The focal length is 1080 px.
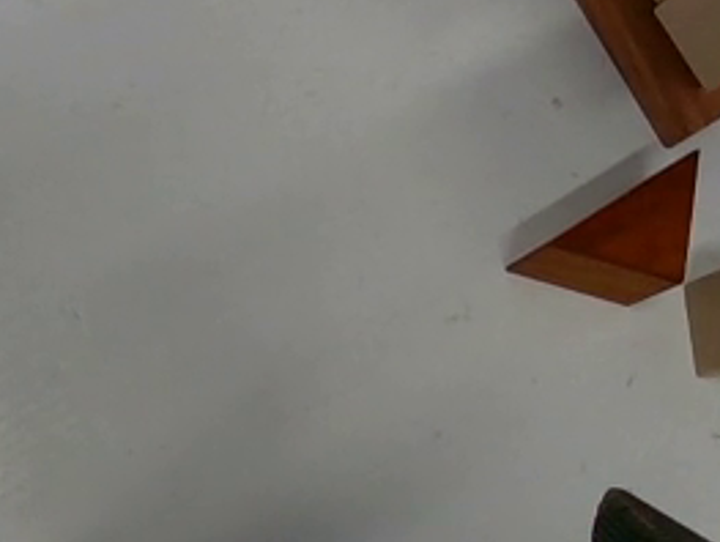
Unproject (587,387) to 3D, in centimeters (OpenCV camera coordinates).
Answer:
(6.6, 3.4, 31.5)

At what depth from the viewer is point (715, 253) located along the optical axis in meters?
0.34

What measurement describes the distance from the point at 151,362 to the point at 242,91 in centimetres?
8.1

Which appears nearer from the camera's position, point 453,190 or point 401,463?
point 401,463

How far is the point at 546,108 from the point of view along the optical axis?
335 millimetres

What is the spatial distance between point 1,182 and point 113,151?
30mm

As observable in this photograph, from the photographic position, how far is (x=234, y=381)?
28.3cm

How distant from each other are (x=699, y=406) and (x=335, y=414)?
0.12 metres

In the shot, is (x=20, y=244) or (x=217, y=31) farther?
(x=217, y=31)

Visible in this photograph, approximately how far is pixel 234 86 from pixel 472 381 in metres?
0.11

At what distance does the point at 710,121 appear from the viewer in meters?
0.34

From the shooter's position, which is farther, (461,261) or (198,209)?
(461,261)

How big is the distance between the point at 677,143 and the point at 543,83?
1.81 inches

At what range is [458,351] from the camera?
30.5 centimetres

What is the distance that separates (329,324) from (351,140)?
0.05m

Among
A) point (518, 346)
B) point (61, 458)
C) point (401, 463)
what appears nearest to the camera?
point (61, 458)

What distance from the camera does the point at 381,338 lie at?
29.9cm

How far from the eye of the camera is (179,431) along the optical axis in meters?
0.28

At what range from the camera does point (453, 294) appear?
309 millimetres

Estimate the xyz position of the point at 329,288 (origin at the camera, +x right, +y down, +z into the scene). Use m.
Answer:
(-0.008, 0.005, 0.298)

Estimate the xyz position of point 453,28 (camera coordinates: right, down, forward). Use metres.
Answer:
(0.028, -0.072, 0.332)

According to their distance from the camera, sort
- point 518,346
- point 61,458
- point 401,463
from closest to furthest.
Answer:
point 61,458 → point 401,463 → point 518,346

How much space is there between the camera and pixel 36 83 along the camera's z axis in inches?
11.30
